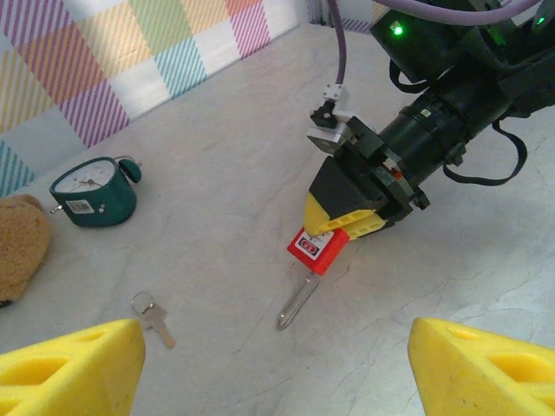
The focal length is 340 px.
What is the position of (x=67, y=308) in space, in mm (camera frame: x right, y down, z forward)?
(-215, 105, 354)

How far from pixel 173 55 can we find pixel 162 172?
0.254 m

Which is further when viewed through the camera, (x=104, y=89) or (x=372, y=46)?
(x=372, y=46)

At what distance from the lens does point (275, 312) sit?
31.0cm

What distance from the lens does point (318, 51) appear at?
65.7cm

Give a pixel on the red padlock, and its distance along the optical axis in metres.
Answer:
(316, 249), 0.304 metres

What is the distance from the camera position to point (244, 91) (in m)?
0.600

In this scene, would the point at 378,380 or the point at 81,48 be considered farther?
the point at 81,48

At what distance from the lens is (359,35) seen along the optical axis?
2.220 ft

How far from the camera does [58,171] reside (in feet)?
1.753

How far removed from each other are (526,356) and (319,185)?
0.756ft

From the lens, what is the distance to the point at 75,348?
0.073 meters

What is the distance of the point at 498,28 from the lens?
0.226 m

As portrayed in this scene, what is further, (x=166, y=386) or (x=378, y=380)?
(x=166, y=386)

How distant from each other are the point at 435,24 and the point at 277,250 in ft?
0.778

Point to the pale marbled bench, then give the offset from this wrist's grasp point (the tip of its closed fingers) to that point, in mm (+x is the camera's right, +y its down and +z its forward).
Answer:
(217, 131), offset (-87, -156, 437)

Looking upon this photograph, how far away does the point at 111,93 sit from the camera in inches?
22.13

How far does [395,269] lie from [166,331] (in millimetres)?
222

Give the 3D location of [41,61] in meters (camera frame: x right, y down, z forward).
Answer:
(-0.330, -0.211, 0.480)
